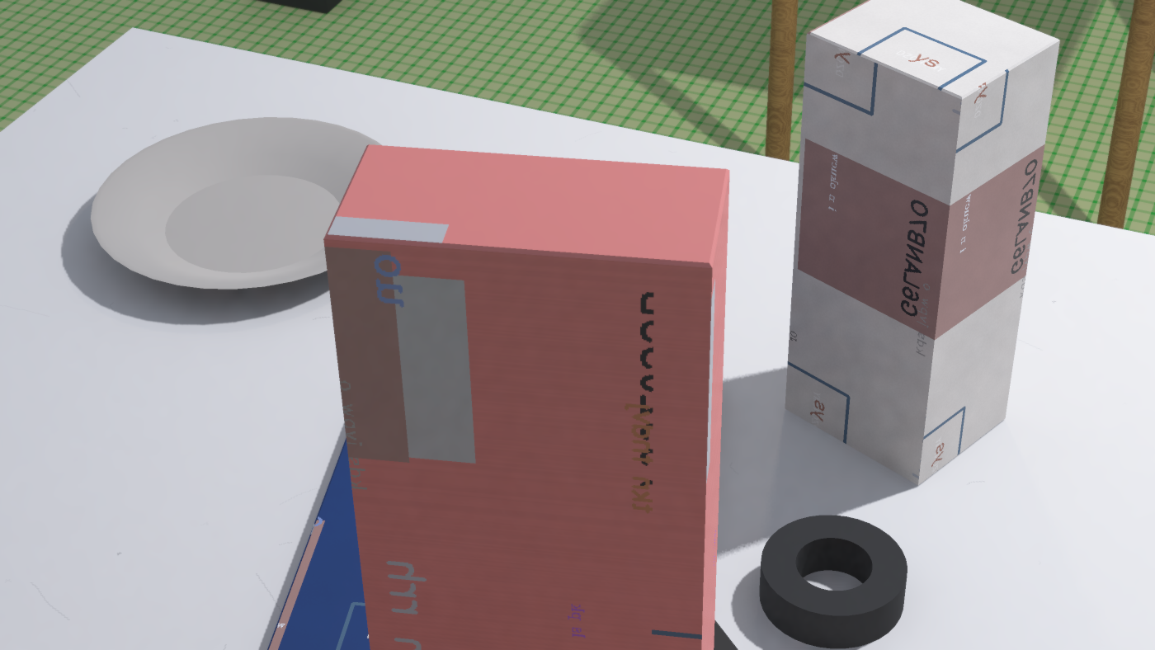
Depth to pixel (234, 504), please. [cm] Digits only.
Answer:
89.0
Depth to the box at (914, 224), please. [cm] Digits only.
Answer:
82.0
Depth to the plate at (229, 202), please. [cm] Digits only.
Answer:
108.4
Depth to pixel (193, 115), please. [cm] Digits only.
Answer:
116.9
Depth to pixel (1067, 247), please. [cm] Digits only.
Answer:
104.2
